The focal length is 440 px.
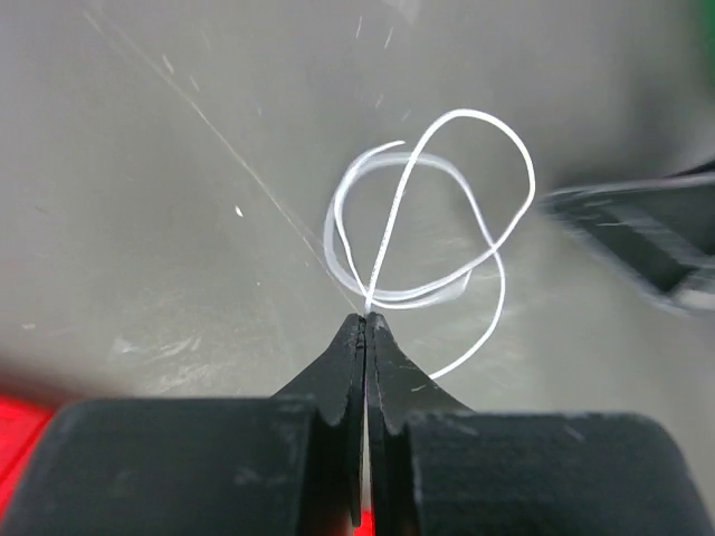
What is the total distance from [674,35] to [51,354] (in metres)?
0.493

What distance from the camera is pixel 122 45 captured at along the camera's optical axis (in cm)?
28.5

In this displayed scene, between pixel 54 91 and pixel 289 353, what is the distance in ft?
0.778

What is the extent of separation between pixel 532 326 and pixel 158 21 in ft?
1.098

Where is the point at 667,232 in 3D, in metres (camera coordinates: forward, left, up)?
(0.197, -0.139, 0.016)

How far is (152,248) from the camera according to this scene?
0.990 feet

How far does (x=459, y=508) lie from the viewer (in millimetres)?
29

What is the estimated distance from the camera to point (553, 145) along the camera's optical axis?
30.8 cm

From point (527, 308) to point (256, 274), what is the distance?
0.652 ft

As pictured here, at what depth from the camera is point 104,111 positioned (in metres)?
0.290

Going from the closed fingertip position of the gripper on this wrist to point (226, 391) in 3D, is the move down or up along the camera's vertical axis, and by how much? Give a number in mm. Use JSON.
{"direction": "down", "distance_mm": 70}

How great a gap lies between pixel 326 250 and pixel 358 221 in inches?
1.18

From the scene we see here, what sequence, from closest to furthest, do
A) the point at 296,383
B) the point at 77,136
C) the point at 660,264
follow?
the point at 296,383, the point at 660,264, the point at 77,136

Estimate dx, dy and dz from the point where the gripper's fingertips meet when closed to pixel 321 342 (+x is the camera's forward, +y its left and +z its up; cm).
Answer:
(16.6, 3.1, -3.4)

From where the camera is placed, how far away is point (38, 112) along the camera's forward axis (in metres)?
0.288

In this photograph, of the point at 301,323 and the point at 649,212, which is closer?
the point at 649,212

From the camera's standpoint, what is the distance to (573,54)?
11.84 inches

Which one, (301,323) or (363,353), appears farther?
(301,323)

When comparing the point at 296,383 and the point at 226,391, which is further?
the point at 226,391

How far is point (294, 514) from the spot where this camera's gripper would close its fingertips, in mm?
115

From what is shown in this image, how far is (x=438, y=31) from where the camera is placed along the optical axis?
29.5 cm

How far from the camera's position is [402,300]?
0.315m

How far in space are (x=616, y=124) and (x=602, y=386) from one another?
0.640 ft

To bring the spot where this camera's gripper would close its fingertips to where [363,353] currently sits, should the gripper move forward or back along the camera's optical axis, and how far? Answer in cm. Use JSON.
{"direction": "back", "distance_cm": 4.2}

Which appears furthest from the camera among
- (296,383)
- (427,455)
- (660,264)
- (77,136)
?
(77,136)

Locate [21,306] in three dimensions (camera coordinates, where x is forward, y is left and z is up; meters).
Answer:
(0.302, 0.239, -0.026)

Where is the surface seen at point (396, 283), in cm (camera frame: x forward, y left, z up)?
(31.3, -2.3, -1.0)
